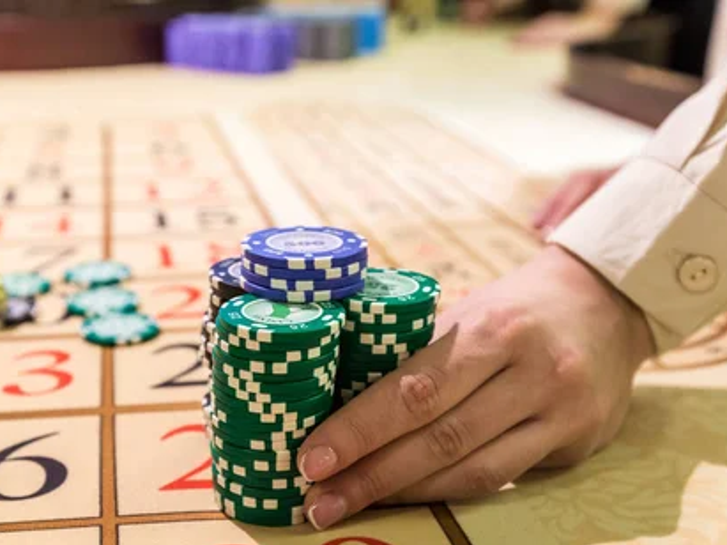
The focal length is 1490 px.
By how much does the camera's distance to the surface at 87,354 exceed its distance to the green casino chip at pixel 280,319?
173 millimetres.
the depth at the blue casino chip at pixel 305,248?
501 millimetres.
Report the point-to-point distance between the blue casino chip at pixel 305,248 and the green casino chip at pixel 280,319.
36 millimetres.
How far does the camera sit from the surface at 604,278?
521 millimetres.
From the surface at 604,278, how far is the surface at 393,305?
88 millimetres.
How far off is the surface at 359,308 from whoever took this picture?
487 millimetres.
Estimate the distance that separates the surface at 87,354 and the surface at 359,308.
191 millimetres.
